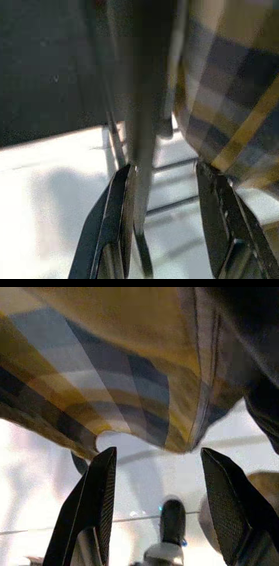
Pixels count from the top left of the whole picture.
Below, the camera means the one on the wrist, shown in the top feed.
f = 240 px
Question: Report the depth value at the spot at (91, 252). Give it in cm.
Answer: 6.5

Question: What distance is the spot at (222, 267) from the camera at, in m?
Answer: 0.083

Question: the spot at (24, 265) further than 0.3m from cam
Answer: Yes

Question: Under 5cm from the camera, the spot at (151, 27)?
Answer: No

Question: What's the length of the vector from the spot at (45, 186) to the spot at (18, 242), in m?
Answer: 0.158

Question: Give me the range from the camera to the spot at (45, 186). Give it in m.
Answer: 0.726

